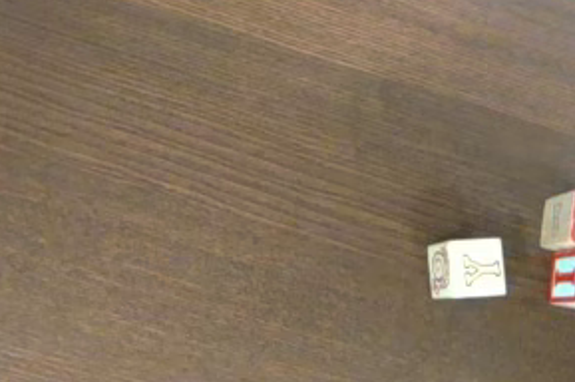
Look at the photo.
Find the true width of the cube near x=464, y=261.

The real-world width of the cube near x=464, y=261 is close to 3.7 cm.

